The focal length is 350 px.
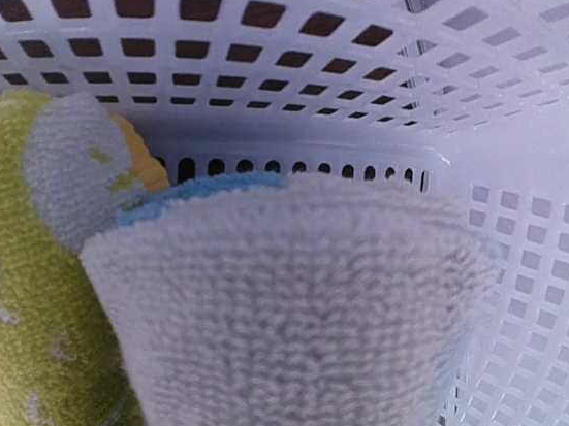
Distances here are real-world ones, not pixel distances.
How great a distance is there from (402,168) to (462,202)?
0.032 metres

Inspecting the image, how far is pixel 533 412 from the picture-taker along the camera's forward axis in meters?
0.107

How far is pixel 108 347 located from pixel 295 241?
5.0cm

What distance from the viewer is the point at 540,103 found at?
82 mm

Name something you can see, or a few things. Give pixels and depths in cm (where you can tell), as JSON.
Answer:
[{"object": "basket", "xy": [286, 58]}, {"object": "yellow-green roll", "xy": [7, 316], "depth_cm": 4.5}]

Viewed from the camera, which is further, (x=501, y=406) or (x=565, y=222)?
(x=501, y=406)

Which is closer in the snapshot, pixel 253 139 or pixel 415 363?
pixel 415 363

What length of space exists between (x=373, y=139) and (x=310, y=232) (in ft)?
0.307

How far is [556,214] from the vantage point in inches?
4.09

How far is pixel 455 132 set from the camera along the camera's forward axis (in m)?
0.121

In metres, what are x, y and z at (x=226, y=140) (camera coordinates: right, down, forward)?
(-0.020, -0.024, 0.116)

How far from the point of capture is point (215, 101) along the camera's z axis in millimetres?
92

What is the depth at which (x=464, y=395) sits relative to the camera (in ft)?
0.458

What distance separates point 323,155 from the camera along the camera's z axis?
12.6cm

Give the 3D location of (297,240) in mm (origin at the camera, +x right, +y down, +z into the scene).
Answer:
(2, 3, 43)

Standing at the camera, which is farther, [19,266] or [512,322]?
[512,322]

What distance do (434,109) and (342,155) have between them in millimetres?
40

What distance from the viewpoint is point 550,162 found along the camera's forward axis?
10.1 cm
